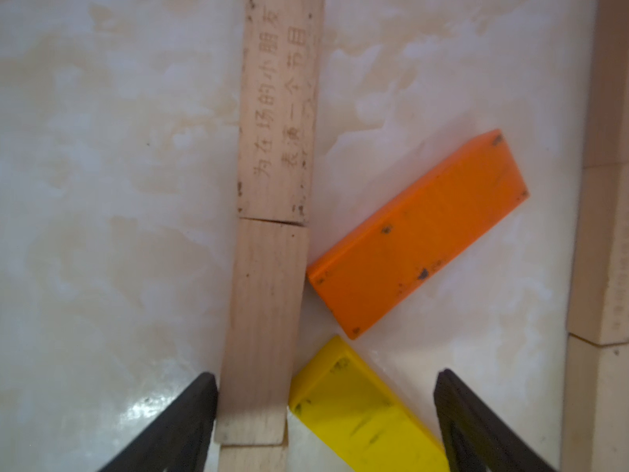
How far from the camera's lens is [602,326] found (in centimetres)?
11.5

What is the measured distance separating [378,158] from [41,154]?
0.386 feet

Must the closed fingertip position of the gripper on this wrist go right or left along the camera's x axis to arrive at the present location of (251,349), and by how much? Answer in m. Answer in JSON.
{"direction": "left", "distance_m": 0.025}

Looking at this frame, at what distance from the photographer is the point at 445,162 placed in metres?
0.103

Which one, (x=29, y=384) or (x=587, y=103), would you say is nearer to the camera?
(x=29, y=384)

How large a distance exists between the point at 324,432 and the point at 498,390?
9.1 centimetres

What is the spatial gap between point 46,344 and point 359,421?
11.6cm

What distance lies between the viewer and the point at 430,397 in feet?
0.400

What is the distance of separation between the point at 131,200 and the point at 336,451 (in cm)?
11.5

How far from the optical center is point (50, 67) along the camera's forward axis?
3.47 inches

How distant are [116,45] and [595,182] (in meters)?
0.198

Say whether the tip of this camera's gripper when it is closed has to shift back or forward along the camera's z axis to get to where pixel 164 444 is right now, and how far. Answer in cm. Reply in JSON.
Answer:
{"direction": "back", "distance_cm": 2.8}

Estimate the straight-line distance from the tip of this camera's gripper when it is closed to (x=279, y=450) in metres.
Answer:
0.028

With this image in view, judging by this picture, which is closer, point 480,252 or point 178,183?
point 178,183

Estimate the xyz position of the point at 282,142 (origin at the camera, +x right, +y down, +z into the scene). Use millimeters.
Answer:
(-10, -28, 87)

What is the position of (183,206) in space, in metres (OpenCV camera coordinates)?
(-0.048, -0.010, 0.098)

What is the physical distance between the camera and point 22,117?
88 millimetres

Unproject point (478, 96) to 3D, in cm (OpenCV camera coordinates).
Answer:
(7.0, -5.5, 11.0)

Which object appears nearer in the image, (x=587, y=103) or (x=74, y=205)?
(x=74, y=205)

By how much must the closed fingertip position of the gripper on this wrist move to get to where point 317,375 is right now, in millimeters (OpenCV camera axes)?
(-2, -2, 4)

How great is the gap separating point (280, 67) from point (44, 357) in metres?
0.125

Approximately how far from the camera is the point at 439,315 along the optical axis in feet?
0.387

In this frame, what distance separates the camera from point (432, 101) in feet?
0.353

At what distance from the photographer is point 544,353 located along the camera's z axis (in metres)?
0.129

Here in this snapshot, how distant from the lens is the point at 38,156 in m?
0.090
